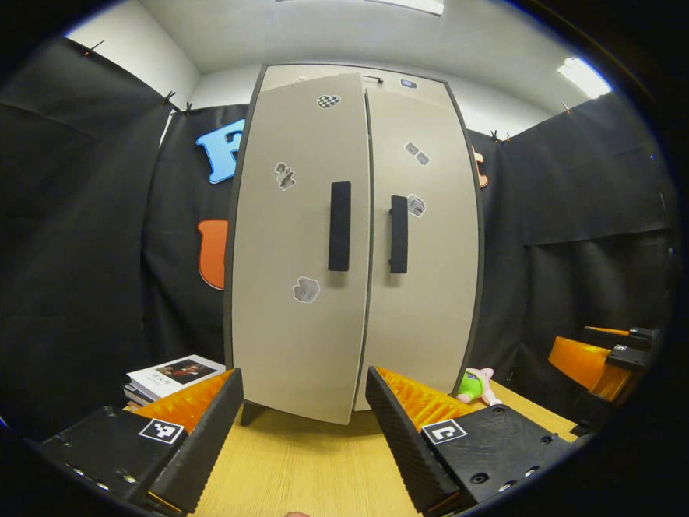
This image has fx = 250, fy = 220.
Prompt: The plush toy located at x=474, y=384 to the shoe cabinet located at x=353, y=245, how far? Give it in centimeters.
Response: 56.6

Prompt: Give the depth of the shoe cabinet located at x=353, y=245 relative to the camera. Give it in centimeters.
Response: 37.3

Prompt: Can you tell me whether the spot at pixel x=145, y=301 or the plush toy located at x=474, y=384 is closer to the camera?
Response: plush toy located at x=474, y=384

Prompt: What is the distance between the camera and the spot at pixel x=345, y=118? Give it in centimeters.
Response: 38.4

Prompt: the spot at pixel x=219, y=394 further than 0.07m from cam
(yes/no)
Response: Yes.

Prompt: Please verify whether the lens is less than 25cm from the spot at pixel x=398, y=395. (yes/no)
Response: Yes.

